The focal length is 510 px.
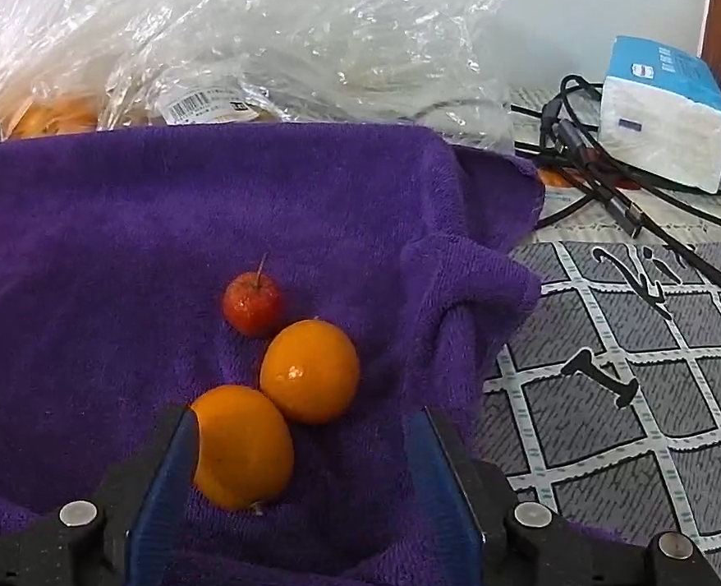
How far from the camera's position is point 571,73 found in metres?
0.387

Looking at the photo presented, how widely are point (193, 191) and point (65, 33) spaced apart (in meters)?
0.189

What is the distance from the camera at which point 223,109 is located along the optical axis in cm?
26.5

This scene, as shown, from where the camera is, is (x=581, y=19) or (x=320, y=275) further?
(x=581, y=19)

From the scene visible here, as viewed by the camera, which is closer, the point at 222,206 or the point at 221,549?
the point at 221,549

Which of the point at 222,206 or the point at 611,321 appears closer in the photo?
the point at 611,321

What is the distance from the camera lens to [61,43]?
0.287 metres

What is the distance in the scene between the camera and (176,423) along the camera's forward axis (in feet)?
0.318

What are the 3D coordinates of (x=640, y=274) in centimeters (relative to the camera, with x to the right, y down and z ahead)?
(13.3, -0.8, 21.2)

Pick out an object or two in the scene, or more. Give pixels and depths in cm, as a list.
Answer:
- small red fruit (252, 302): 17.6 cm
- orange (244, 445): 12.7 cm

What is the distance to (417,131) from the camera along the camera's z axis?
228mm

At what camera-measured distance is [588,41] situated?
1.213ft

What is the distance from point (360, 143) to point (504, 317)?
12.0 centimetres

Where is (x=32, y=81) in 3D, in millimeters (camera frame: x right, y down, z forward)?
(-236, -157, 290)

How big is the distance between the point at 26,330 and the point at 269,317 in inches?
4.34

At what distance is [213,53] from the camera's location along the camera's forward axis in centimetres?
27.9

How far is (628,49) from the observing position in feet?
1.008

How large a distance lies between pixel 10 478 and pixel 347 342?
0.127m
